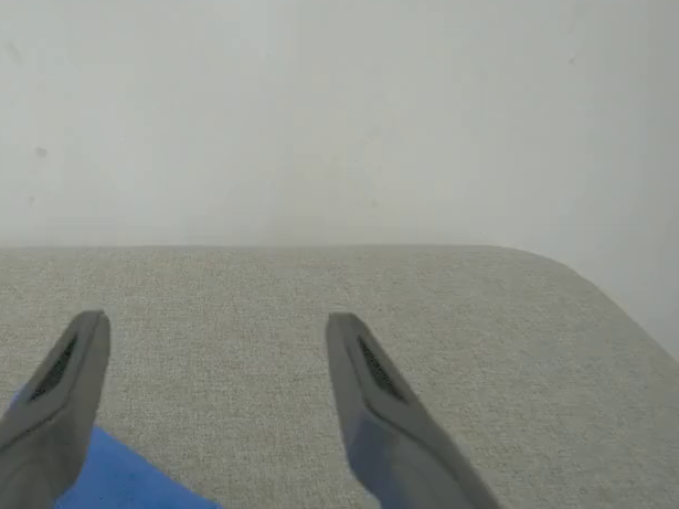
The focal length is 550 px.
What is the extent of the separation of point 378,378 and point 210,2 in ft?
1.334

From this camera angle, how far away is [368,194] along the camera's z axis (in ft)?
1.831

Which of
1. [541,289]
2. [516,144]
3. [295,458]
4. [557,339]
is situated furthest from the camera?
[516,144]

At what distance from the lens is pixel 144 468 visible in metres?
0.229

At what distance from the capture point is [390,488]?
7.9cm

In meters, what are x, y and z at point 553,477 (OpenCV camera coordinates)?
(0.103, 0.110, 0.292)

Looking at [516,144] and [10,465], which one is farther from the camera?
[516,144]

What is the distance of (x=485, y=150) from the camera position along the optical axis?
557 mm

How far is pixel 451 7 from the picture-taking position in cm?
46.9

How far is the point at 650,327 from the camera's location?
756 millimetres

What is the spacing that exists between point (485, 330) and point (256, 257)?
0.173 meters

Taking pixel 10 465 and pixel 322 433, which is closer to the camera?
pixel 10 465

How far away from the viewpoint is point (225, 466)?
25.2 cm

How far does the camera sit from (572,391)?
0.354 metres

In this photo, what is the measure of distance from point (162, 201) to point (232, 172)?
74 mm

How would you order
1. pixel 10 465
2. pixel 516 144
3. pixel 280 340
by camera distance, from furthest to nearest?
pixel 516 144 → pixel 280 340 → pixel 10 465

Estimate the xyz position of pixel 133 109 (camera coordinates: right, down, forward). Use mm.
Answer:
(-179, -127, 451)

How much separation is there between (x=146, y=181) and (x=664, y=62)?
479 millimetres

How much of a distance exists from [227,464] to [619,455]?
207 millimetres

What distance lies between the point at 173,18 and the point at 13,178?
0.695ft

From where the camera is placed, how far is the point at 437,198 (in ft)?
1.895

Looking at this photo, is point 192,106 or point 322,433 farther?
point 192,106

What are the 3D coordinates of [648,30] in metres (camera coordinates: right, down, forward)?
(0.260, -0.192, 0.524)
